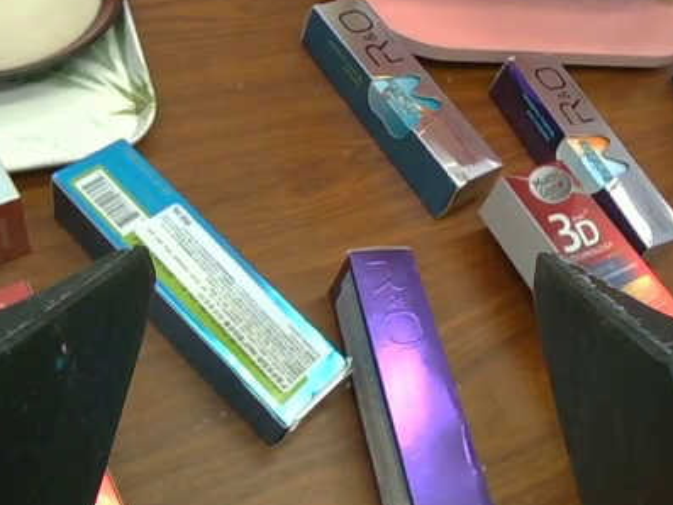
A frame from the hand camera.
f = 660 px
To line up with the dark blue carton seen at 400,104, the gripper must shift right.
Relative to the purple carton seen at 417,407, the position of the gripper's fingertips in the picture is higher.
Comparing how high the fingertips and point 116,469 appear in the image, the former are higher.
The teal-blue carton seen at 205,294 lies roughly 21.8 cm from the fingertips.
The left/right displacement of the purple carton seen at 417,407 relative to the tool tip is 2.9 cm right.
